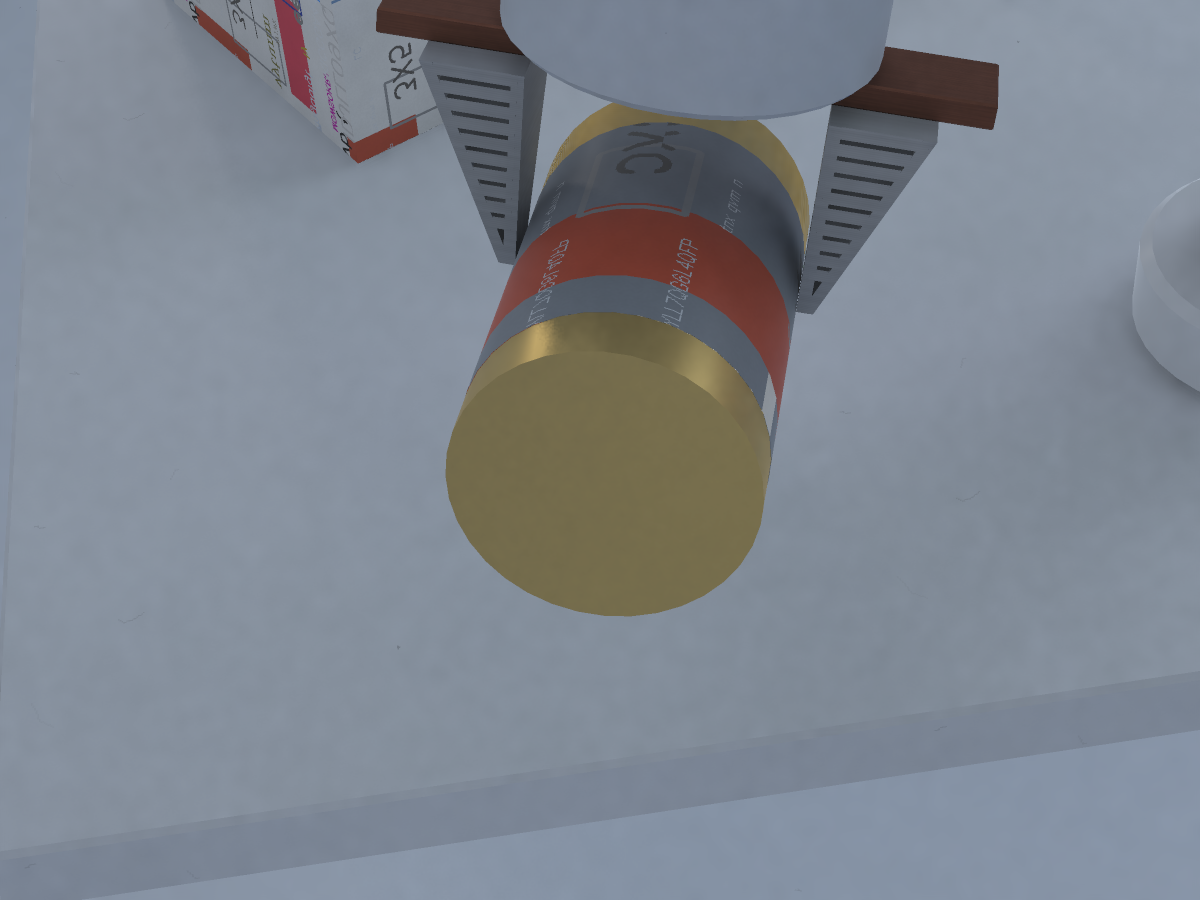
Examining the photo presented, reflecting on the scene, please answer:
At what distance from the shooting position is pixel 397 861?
1.734 meters

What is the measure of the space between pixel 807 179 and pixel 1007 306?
107mm

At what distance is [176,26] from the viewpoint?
1.031 meters

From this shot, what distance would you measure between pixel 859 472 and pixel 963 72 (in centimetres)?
32.0

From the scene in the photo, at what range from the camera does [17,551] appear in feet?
2.640

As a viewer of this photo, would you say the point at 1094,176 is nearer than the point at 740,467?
No

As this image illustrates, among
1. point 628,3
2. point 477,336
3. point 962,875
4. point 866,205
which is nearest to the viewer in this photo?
point 628,3

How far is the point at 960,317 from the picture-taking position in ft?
2.828

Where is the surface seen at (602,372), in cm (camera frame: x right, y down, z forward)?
(0.0, -1.5, 45.2)

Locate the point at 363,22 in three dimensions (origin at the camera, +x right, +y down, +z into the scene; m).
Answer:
(-0.093, -0.168, 0.911)

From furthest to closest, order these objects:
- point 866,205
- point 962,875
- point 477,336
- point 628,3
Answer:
point 962,875
point 477,336
point 866,205
point 628,3

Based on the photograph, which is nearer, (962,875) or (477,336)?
(477,336)

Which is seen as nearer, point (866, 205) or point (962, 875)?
point (866, 205)

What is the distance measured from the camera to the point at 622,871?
67.55 inches

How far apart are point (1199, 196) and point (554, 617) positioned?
0.289m

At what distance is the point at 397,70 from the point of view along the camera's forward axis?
93.5 centimetres

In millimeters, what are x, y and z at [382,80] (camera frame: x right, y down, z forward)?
(-87, -149, 933)

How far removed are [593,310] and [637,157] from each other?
6.8 cm

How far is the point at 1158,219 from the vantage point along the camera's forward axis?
0.841m

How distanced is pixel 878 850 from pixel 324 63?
95.9cm

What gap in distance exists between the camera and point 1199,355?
81.1cm

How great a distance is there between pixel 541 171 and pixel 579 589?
479 mm

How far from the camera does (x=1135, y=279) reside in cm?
84.8
